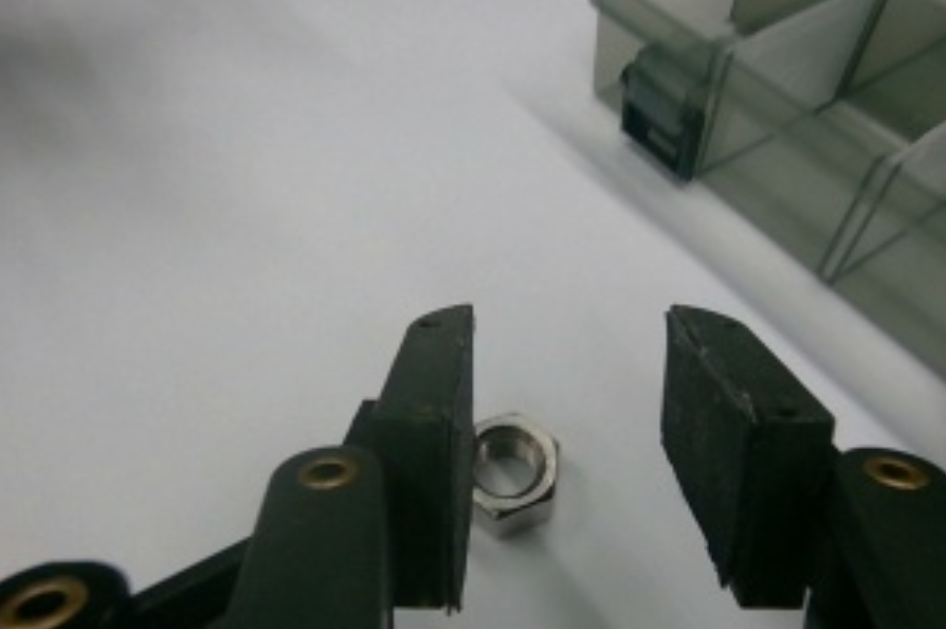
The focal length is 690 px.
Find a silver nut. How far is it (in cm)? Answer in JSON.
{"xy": [512, 439], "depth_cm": 14.5}
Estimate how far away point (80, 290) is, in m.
0.178
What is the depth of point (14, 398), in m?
0.160
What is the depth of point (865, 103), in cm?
21.1
